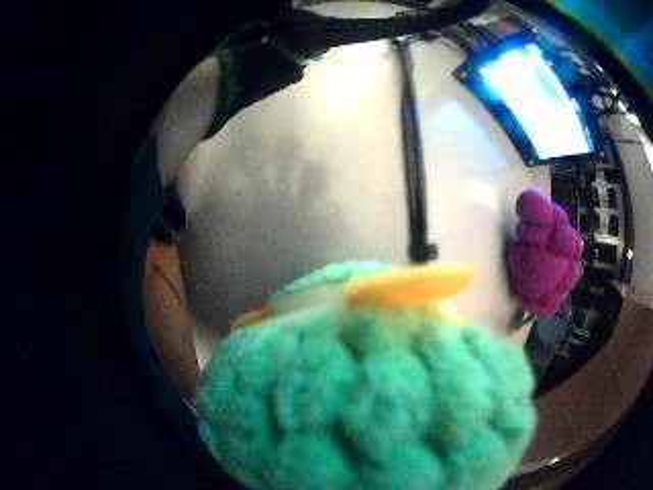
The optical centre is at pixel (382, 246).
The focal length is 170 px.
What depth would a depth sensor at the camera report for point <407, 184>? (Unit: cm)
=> The depth is 7.4 cm.
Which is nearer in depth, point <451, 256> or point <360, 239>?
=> I'd say point <360, 239>.
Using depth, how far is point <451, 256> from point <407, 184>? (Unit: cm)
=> The distance is about 4.4 cm.
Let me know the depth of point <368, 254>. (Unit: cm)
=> Looks like 6.4 cm.
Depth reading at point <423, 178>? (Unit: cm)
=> Looks like 7.2 cm.
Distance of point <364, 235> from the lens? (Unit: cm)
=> It's roughly 6.5 cm from the lens.
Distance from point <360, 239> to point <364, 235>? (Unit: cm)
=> My estimate is 0.2 cm.
